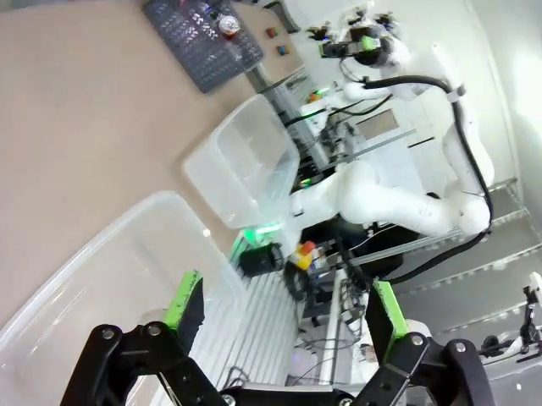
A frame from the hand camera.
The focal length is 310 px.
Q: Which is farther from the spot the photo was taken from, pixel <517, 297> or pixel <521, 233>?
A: pixel <521, 233>
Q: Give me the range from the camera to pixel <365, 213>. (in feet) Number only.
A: 2.5
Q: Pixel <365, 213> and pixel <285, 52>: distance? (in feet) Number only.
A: 5.0
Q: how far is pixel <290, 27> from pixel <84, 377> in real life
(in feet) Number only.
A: 9.2
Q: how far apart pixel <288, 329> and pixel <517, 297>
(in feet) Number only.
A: 7.8
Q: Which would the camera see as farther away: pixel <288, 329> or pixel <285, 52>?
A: pixel <285, 52>
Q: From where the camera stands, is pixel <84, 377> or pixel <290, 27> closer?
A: pixel <84, 377>
